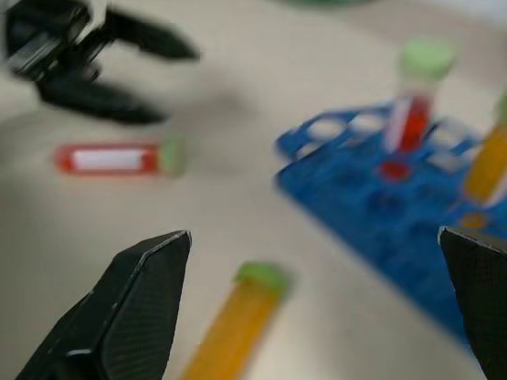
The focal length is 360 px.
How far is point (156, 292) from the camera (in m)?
0.075
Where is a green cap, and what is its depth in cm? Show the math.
Location: (428, 58)
Edges: (401, 55), (454, 61)
Size in pixels = sqrt((454 - 401)^2 + (61 - 55)^2) = 53 px
True size ≈ 3.5 cm
Depth = focal length * true size / size in pixels = 360 * 3.5 / 53 = 23.8 cm
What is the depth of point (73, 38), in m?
0.241
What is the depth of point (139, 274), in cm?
6.8
